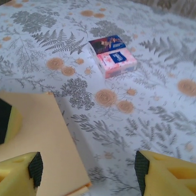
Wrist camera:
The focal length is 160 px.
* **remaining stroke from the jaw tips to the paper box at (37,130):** 9.4 centimeters
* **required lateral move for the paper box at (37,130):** left
